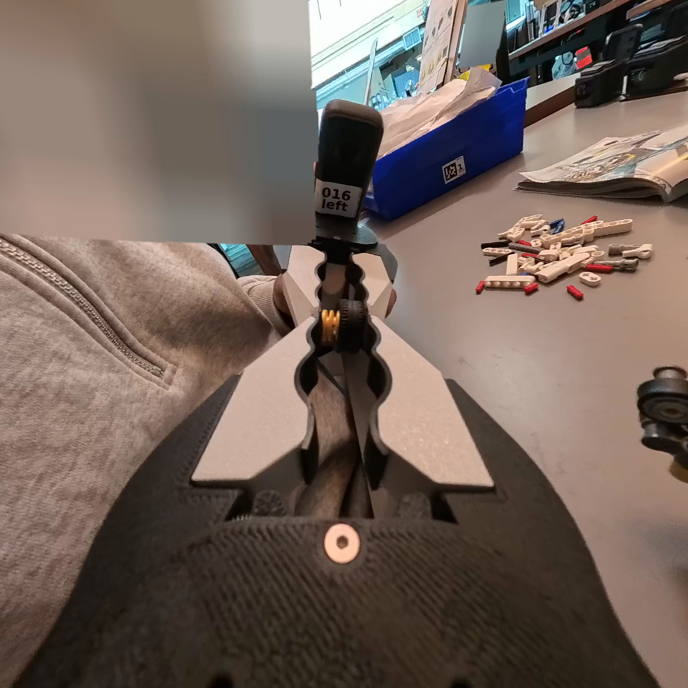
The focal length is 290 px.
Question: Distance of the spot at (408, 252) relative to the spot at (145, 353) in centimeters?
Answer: 33.7

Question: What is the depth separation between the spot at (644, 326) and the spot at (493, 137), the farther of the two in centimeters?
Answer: 32.0

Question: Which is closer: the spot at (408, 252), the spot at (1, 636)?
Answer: spot at (1, 636)

